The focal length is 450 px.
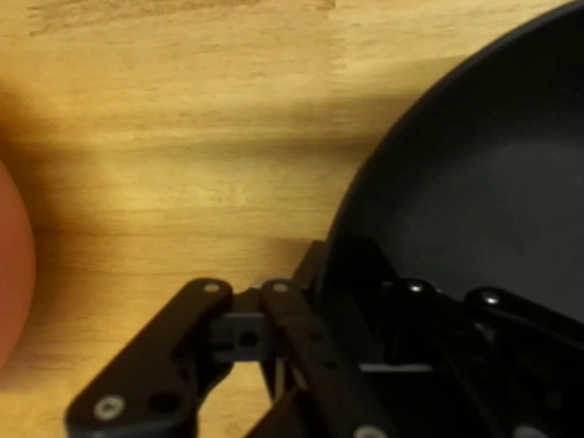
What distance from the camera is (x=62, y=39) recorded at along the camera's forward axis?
0.618 feet

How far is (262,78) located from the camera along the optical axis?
18.6 centimetres

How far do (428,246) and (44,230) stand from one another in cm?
17.8

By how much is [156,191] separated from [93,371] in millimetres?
106

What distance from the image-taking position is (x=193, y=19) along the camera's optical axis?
0.598 feet

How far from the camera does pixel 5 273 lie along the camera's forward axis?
163 mm

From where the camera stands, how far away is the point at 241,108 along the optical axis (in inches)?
7.46

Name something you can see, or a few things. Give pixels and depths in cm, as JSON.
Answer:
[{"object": "black bowl", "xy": [516, 212], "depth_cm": 17.6}]

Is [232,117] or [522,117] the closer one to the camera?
[522,117]

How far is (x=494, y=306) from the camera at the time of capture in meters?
0.121

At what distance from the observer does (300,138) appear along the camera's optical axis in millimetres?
191

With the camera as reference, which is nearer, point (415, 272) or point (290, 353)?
point (290, 353)

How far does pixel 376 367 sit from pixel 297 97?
0.122 meters

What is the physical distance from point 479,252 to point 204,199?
0.383ft

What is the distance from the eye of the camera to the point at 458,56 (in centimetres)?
17.8

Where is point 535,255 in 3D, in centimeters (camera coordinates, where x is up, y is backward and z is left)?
(-1.4, -18.0, -9.3)

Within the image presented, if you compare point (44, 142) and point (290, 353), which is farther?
point (44, 142)

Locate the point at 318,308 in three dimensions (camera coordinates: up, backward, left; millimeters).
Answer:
(-23, -118, -7)
